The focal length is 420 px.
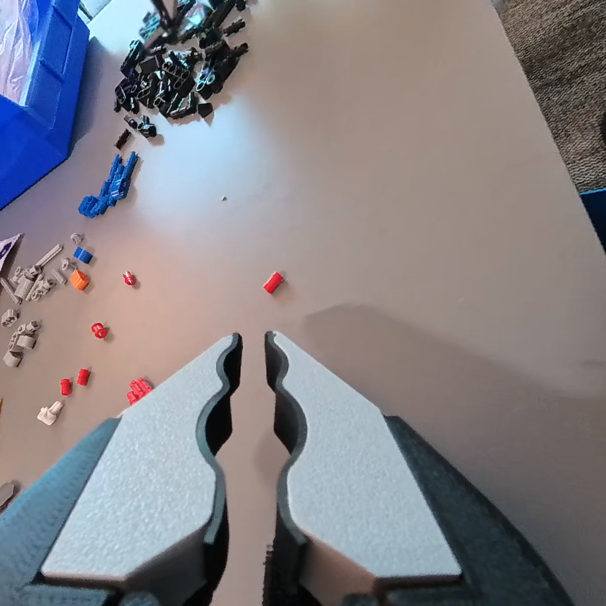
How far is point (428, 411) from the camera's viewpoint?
14.7 cm

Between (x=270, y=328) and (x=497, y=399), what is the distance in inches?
3.85

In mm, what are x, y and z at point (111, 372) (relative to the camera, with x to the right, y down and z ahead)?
(-115, 42, 235)

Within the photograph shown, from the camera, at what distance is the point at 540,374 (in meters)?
0.14

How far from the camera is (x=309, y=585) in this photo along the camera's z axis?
0.220 ft

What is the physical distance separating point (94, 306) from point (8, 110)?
0.19 meters

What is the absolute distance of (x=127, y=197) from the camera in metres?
0.31

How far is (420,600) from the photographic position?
5.5 centimetres

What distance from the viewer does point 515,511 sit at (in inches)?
4.80

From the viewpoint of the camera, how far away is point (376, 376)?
0.529ft

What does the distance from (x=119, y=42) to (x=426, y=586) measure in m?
0.52

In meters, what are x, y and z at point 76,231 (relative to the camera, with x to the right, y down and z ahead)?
(-0.180, -0.054, 0.328)

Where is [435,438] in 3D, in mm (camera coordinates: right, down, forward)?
(44, 47, 141)

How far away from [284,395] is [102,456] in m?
0.04

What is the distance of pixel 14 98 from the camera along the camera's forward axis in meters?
0.38

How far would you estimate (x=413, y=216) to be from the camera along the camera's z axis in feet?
0.62
